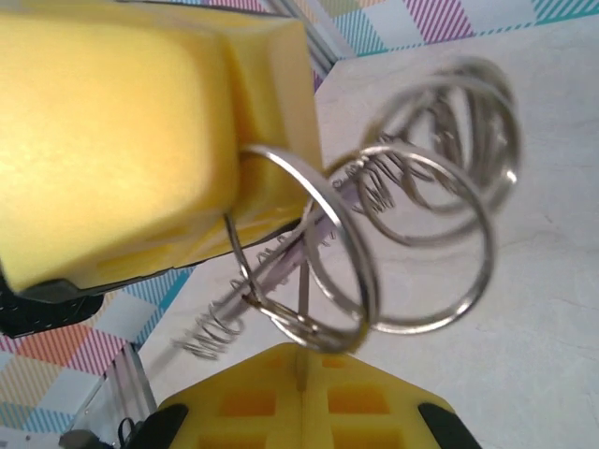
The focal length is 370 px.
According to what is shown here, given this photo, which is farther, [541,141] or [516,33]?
[516,33]

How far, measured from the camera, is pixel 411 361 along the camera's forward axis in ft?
1.107

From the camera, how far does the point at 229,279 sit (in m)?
0.608

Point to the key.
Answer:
(316, 238)

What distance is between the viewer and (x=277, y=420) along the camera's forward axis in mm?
60

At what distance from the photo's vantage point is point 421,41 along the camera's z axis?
604mm

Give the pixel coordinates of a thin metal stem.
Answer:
(302, 318)

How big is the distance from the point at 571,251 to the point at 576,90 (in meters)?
0.184

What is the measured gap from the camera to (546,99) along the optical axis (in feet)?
1.271

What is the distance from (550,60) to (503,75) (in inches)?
2.01

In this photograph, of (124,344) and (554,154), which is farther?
(124,344)

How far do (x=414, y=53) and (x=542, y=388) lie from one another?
1.703 ft

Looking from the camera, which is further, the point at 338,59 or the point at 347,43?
the point at 338,59

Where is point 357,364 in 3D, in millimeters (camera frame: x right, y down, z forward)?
(14, 30, 79)

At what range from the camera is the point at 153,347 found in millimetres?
658

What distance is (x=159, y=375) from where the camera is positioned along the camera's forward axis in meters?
0.598

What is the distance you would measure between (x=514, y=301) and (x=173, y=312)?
1.828ft

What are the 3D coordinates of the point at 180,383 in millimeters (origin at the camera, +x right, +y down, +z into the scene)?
(-173, 238, 550)

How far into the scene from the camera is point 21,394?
648mm
